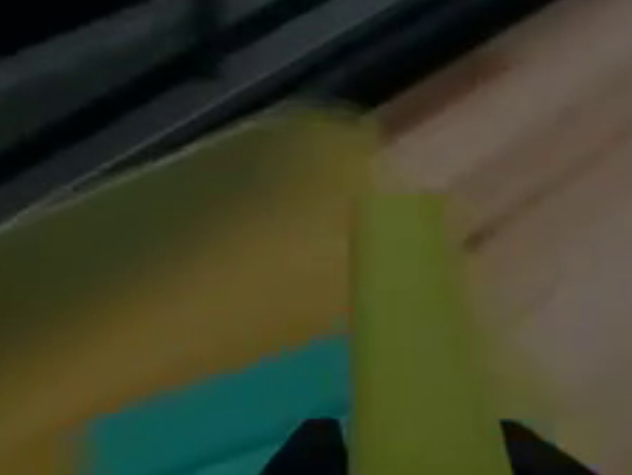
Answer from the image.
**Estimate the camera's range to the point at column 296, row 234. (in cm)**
24.8 centimeters

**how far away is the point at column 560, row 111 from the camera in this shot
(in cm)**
30.3 centimeters

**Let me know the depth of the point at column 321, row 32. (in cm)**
31.9 centimeters

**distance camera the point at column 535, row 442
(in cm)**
9.7 centimeters

